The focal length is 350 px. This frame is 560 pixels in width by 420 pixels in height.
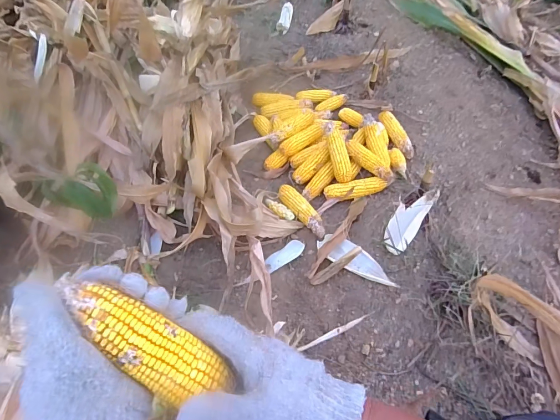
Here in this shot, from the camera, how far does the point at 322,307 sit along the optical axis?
0.850m

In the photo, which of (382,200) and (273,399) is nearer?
(273,399)

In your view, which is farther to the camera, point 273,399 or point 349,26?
point 349,26

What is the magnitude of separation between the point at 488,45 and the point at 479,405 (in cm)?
123.4

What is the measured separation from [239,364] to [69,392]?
4.78 inches

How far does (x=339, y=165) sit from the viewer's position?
979 millimetres

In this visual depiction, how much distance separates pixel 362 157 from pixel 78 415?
888 mm

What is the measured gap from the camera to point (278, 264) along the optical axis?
91.4cm

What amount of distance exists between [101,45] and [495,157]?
130.2 centimetres

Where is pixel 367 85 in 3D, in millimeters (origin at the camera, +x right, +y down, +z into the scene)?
(296, -424, 1195)

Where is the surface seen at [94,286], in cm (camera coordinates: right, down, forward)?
(-15.1, 6.2, 28.8)

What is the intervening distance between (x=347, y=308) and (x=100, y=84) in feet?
3.314

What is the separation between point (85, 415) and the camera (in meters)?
0.241

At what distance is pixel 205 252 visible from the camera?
3.117 feet

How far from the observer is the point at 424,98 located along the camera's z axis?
115.9 cm

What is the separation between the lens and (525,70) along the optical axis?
4.121ft

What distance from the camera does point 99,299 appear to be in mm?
279

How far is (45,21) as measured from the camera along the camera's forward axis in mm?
1023

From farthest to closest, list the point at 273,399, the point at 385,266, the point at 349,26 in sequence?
the point at 349,26
the point at 385,266
the point at 273,399

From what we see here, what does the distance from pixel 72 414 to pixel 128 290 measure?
0.094m

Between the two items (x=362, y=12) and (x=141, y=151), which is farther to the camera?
(x=362, y=12)

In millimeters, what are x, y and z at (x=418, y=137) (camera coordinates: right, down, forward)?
(416, -218, 1059)

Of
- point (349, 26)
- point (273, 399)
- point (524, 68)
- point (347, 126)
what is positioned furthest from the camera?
point (349, 26)
